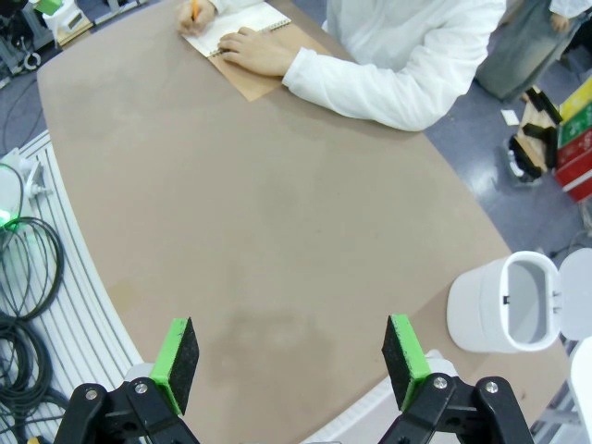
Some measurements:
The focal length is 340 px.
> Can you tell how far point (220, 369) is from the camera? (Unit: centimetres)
From the lens, point (220, 369) is about 42.5 cm away.
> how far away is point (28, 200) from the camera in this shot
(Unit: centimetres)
The estimated depth of point (28, 200) from the camera is 59.0 cm.
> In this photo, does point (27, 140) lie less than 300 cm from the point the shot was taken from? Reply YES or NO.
YES
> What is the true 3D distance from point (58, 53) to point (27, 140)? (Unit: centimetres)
The distance from point (58, 53) to point (27, 140) is 69.2 cm.
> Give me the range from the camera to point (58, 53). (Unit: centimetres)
The depth of point (58, 53) is 160.0 cm.
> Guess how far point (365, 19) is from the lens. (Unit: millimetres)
Measured from the camera, point (365, 19) is 573 mm away.
